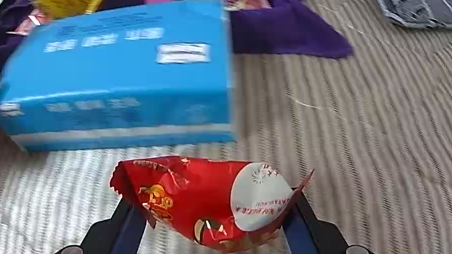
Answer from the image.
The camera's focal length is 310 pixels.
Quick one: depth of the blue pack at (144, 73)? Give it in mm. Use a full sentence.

Along the camera's viewing axis, the blue pack at (144, 73) is 156 millimetres out.

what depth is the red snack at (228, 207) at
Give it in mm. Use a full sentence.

The distance between the lens and the red snack at (228, 207) is 94 millimetres.

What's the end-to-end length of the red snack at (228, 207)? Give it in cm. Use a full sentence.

In the real world, the longest dimension of the red snack at (228, 207) is about 5.2 centimetres.

